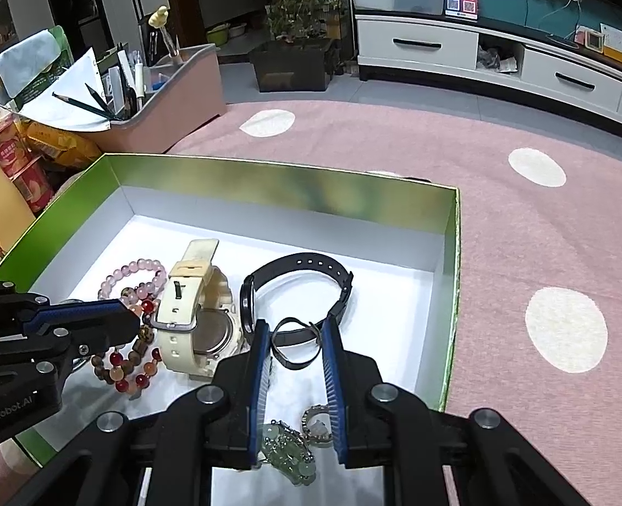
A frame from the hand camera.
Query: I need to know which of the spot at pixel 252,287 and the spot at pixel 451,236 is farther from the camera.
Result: The spot at pixel 252,287
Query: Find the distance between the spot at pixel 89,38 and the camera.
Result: ~2.67 metres
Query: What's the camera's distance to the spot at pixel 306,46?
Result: ~1.46 metres
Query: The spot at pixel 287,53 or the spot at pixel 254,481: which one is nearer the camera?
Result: The spot at pixel 254,481
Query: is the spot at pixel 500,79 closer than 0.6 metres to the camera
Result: No
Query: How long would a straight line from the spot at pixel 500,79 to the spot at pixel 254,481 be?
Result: ~1.81 metres
